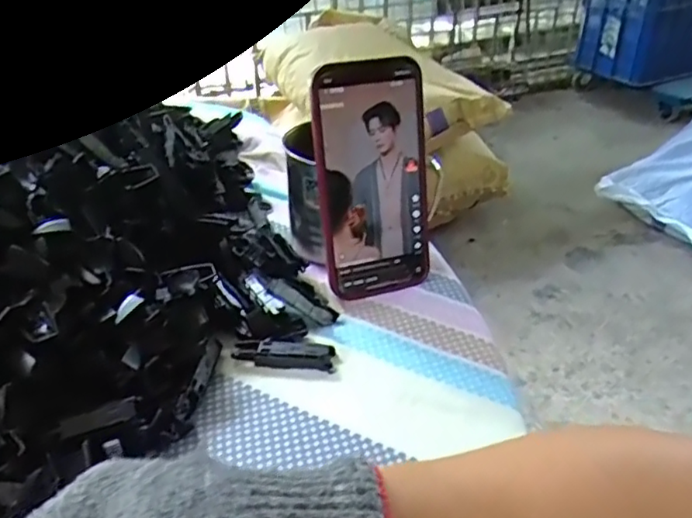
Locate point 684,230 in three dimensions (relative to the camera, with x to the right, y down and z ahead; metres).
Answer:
(1.070, -0.089, 1.949)

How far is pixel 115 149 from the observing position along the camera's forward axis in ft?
1.537

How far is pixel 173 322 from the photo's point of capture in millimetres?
366

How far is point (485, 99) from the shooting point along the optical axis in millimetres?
1805

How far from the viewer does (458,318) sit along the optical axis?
0.423 meters

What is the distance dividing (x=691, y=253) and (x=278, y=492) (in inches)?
78.30

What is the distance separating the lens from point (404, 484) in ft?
0.757

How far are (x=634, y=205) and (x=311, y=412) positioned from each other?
1.950 meters

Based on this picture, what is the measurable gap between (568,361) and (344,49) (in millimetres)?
1185

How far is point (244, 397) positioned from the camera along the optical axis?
368 mm

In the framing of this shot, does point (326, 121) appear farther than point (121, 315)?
Yes

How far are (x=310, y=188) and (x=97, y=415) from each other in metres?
0.213

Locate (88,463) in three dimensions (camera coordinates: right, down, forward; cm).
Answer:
(-12.4, 9.8, 29.7)

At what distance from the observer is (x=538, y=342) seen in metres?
1.631

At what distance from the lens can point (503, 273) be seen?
1868 mm

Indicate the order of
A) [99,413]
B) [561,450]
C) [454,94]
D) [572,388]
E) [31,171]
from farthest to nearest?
[454,94], [572,388], [31,171], [99,413], [561,450]

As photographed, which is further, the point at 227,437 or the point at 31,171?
the point at 31,171

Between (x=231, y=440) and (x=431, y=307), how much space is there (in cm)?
16.8

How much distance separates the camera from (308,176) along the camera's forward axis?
1.471 feet

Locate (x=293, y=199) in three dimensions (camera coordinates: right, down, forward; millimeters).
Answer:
(-40, -46, 475)

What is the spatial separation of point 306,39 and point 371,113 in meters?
1.660

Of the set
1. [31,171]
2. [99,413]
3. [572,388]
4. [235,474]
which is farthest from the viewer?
[572,388]

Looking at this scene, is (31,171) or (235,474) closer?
(235,474)
